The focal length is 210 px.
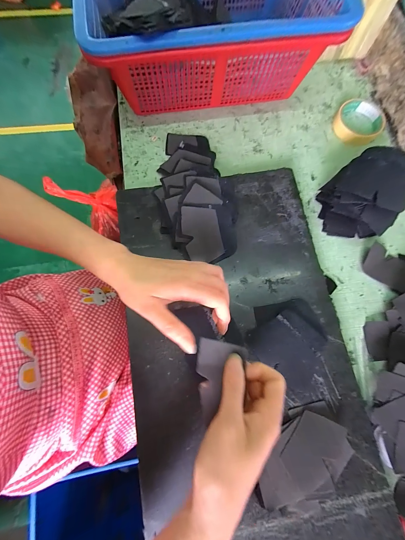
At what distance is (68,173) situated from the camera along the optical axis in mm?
1378

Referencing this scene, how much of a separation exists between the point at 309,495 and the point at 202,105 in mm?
613

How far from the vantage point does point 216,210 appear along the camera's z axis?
305 millimetres

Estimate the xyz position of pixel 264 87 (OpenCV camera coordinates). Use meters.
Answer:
(0.114, -0.335, 0.386)

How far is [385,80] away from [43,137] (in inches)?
68.72

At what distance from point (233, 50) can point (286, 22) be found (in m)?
0.076

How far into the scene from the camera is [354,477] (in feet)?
0.847

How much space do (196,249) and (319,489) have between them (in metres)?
0.329

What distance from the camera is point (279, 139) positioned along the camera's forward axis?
407mm

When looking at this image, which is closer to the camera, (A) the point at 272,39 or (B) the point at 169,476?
(B) the point at 169,476

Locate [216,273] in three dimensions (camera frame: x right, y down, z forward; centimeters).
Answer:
(1.7, 0.5, 25.8)

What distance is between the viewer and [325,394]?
279 mm

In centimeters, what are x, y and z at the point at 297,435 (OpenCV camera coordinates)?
(11.6, 20.2, 25.7)

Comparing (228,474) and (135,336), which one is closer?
(228,474)

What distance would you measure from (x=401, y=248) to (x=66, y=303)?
1.889ft

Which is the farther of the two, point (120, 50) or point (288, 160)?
point (288, 160)

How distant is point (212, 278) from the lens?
24.7 cm

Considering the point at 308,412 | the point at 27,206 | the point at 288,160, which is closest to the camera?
the point at 27,206

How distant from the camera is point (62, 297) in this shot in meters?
0.346

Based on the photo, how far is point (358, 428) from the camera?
27.1 cm

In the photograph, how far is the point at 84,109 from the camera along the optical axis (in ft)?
1.405

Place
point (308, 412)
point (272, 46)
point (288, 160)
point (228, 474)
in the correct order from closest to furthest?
point (228, 474) < point (308, 412) < point (272, 46) < point (288, 160)

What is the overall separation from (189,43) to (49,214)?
0.942ft
